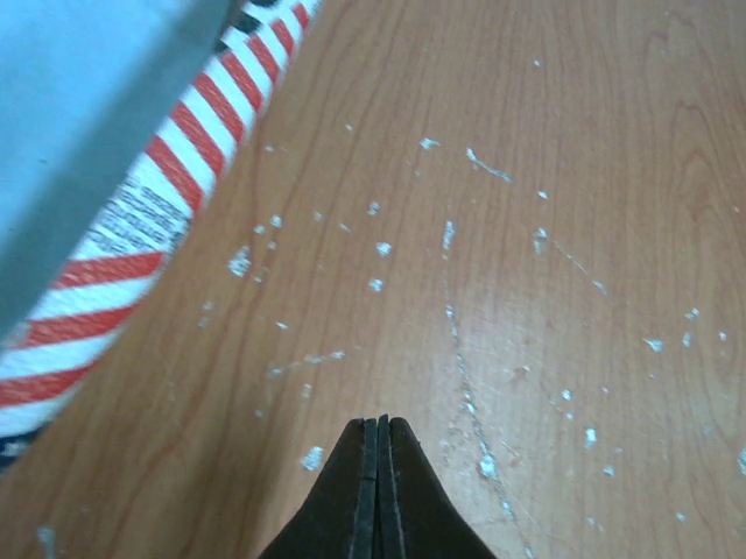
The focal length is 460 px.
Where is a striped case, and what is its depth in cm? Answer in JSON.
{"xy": [141, 210], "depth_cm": 7.3}
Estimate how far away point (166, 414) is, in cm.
11.1
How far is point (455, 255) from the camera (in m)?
0.151
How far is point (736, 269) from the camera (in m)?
0.197
